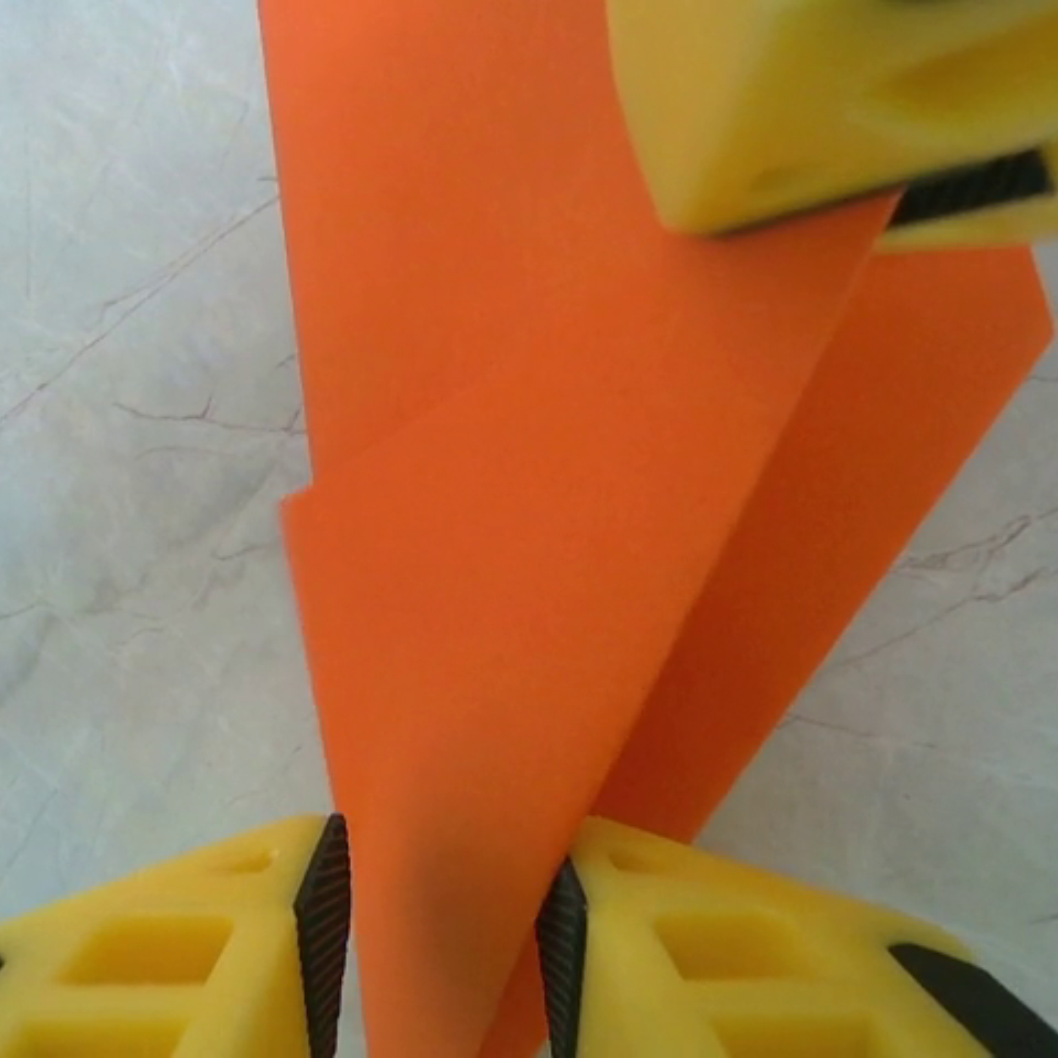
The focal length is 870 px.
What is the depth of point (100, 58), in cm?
14.8
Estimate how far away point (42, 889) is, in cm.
12.8
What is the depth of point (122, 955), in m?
0.07
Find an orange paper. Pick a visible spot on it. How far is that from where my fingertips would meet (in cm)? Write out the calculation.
Where the fingertips would meet: at (440, 859), depth ~ 9.3 cm
Orange paper: at (477, 684), depth ~ 8.8 cm
Forward = object depth - fingertip depth = 8.8 - 9.3 = -0.5 cm
Right of the fingertips ~ 0.4 cm
Down from the fingertips ~ -2.0 cm
Straight-line distance = sqrt(forward**2 + right**2 + down**2) = sqrt((-0.5)**2 + 0.4**2 + (-2.0)**2) = 2.1 cm
